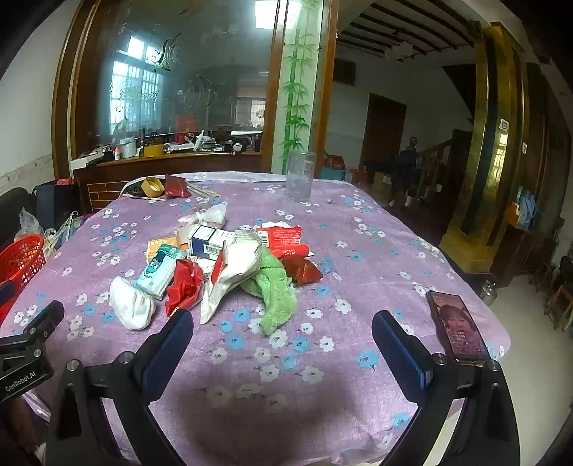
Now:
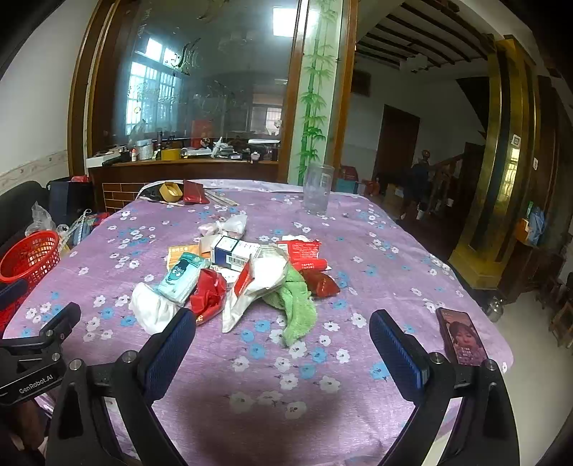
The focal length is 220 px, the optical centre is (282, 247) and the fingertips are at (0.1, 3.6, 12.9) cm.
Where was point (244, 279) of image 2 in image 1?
[219, 267]
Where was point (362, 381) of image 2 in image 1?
[348, 371]
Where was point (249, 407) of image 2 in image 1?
[227, 401]
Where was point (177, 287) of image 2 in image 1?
[154, 280]
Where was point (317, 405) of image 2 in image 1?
[299, 397]
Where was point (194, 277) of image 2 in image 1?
[171, 268]
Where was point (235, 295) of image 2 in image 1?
[211, 285]
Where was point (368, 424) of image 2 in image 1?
[356, 417]
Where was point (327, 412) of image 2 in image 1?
[310, 405]
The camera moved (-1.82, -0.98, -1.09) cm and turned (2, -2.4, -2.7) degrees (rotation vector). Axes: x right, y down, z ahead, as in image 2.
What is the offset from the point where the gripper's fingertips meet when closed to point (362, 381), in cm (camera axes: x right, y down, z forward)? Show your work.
In image 1: (348, 371)
Lens distortion: too large to triangulate
Depth ≈ 20.1 cm
Right of the camera ≈ 9.0 cm
Down from the camera ≈ 14.9 cm
Offset = (right, down, depth) - fingertips = (9.0, 14.9, 20.1) - (0.1, 3.6, 12.9) = (8.9, 11.3, 7.2) cm
Would closing now pinch that exact spot? no
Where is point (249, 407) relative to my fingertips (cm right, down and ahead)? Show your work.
In image 1: (227, 401)
Lens distortion: too large to triangulate
Depth ≈ 16.7 cm
Right of the camera ≈ -3.2 cm
Down from the camera ≈ 15.1 cm
Offset = (right, down, depth) - fingertips = (-3.2, 15.1, 16.7) - (0.1, 3.6, 12.9) = (-3.3, 11.5, 3.8) cm
Would closing now pinch that exact spot? no
